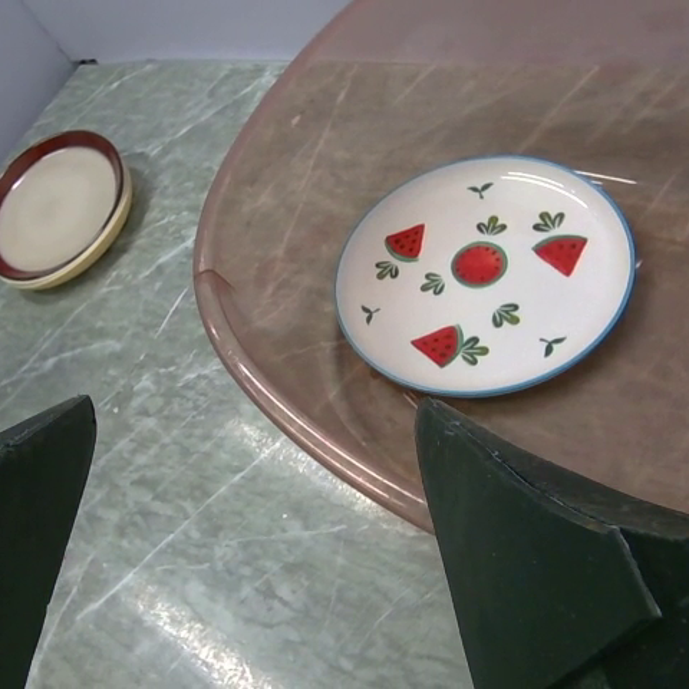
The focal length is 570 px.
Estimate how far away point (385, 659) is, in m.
0.333
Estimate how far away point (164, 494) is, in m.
0.454
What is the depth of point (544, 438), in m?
0.354
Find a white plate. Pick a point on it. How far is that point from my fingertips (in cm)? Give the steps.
Where the fingertips would meet: at (251, 411), depth ≈ 14.9 cm
White plate: at (485, 276), depth ≈ 41.3 cm
Forward = object depth - fingertip depth = 41.3 - 14.9 = 26.4 cm
Right of the fingertips ≈ 16.2 cm
Down from the fingertips ≈ -6.6 cm
Straight-line distance = √(forward² + right² + down²) = √(26.4² + 16.2² + (-6.6)²) = 31.7 cm
